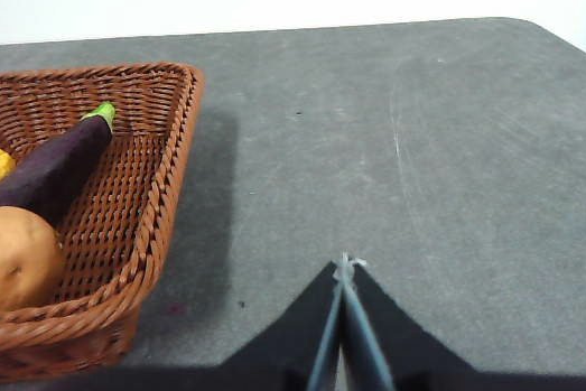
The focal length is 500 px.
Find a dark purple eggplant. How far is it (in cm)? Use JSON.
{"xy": [49, 177], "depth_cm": 31.4}
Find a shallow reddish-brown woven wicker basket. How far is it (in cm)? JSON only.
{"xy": [117, 227], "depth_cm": 33.4}
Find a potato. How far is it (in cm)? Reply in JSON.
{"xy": [21, 258], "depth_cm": 23.5}
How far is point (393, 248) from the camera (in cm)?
33.3
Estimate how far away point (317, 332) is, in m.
0.090
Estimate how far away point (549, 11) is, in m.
0.785
